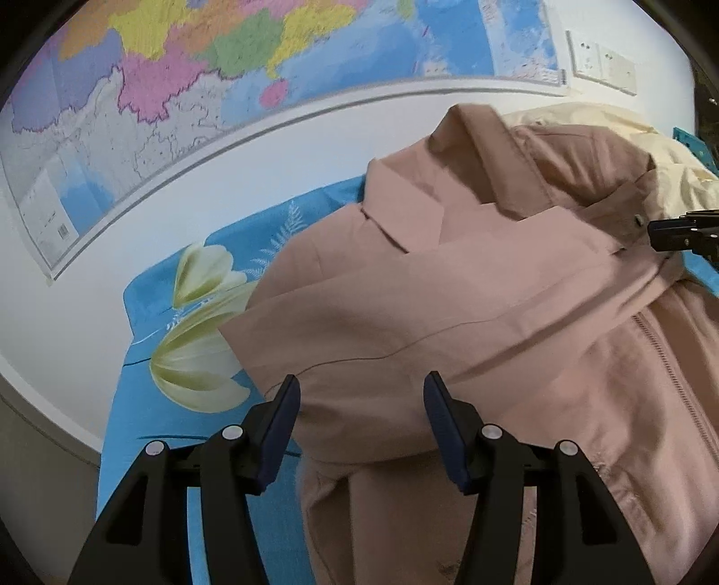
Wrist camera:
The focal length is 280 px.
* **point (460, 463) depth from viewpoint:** 6.8cm
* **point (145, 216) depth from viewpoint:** 26.9cm
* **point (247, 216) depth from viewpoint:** 31.2cm
